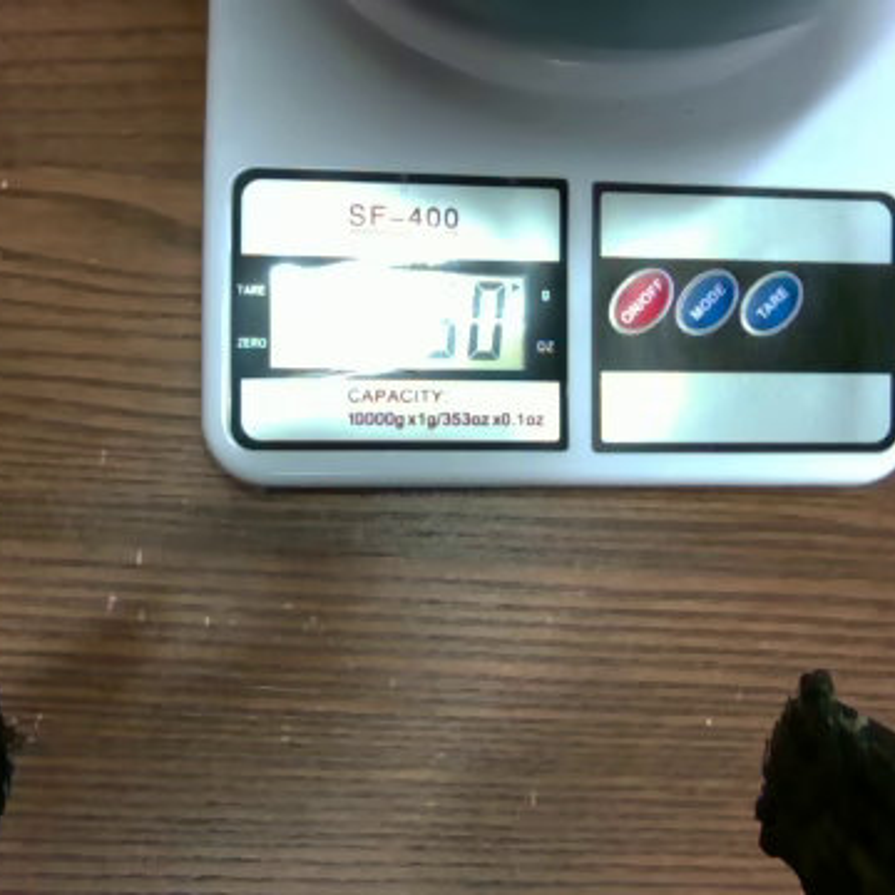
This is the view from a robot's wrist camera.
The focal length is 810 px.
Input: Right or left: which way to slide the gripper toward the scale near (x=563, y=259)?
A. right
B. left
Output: A
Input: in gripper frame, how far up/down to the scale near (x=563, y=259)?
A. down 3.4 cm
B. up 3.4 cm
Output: B
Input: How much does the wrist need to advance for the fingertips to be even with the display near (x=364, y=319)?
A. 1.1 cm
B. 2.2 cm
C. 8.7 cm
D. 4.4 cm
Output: C
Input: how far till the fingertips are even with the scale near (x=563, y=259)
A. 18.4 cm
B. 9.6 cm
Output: B
